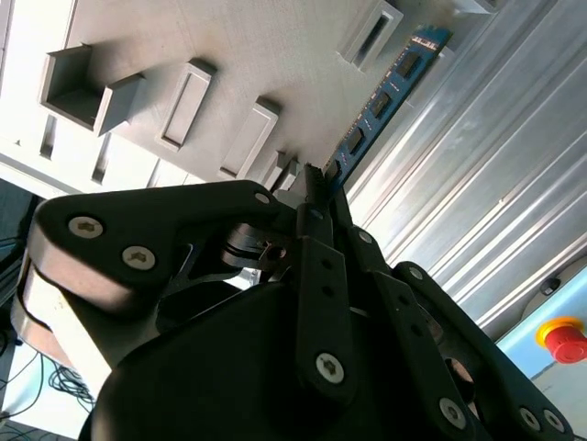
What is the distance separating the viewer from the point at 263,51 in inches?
8.72

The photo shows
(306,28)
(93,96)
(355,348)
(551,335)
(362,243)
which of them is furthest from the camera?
(551,335)

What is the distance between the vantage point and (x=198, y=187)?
0.344 ft

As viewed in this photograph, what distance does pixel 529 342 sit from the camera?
0.302 meters

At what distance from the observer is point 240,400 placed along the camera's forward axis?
6.1 cm

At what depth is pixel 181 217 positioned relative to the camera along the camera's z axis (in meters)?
0.091

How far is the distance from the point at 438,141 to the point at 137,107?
20.8 centimetres

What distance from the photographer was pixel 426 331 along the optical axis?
0.088m

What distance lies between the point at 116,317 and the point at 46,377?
76.51 inches

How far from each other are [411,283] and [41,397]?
2.079 meters

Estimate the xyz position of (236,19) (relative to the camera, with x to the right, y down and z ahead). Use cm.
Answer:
(-3.3, -11.6, 21.2)

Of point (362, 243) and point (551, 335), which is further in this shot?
point (551, 335)

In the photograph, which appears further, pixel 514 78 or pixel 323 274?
pixel 514 78

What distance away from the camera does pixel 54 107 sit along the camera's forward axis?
20.8cm

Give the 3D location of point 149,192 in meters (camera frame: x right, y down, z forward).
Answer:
(-0.037, -0.007, 0.094)

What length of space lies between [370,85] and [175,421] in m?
0.220

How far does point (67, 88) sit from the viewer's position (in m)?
0.220

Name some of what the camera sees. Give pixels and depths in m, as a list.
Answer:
- grey fixture plate [175,47]: 0.222 m
- red stop button [564,339]: 0.279 m
